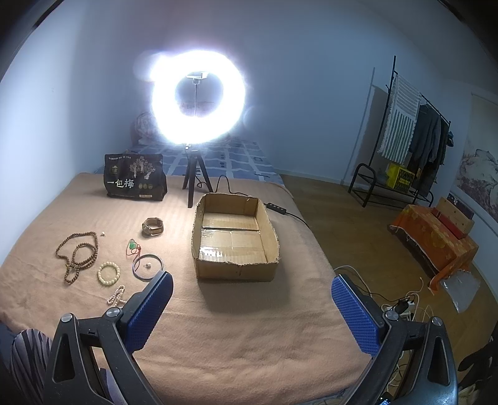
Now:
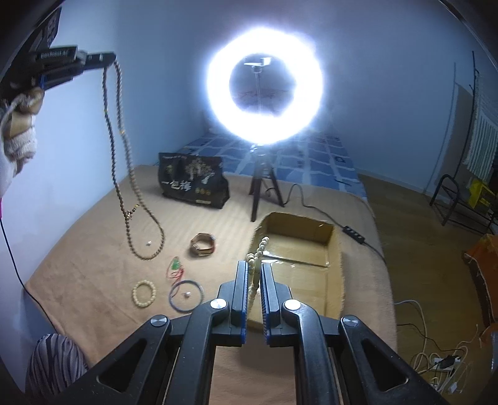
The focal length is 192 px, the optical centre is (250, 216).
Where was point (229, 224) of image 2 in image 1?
[170, 211]
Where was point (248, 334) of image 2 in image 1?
[208, 286]
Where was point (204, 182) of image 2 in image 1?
[146, 178]
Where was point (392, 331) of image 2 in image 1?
[330, 270]
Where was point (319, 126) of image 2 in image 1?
[237, 133]
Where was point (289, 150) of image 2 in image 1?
[211, 155]
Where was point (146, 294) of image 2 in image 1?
[111, 274]
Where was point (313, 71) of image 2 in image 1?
[239, 82]
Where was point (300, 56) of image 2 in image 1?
[231, 72]
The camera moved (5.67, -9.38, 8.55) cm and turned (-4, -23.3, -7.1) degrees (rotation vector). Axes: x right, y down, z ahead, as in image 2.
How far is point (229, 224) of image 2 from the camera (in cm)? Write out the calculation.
In image 1: (170, 211)
Lens distortion: too large to triangulate
Depth by eye ≈ 51.1 cm
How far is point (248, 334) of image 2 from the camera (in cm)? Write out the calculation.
In image 1: (208, 286)
Lens distortion: too large to triangulate
Depth by eye ≈ 28.6 cm
